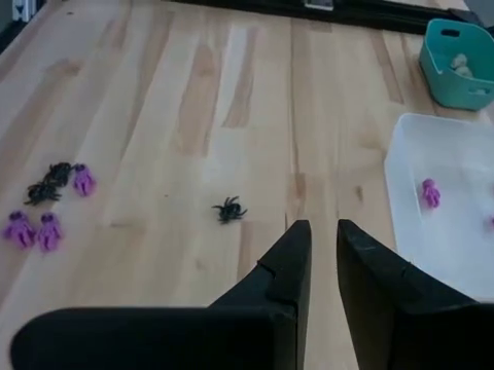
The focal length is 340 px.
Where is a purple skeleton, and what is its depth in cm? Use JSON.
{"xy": [20, 231], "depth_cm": 28.3}
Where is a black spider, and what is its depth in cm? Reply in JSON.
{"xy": [231, 212], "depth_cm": 33.6}
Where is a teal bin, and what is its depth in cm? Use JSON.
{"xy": [455, 37], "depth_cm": 54.9}
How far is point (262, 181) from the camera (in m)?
0.36
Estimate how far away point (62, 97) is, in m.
0.39
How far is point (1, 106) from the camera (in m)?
0.37
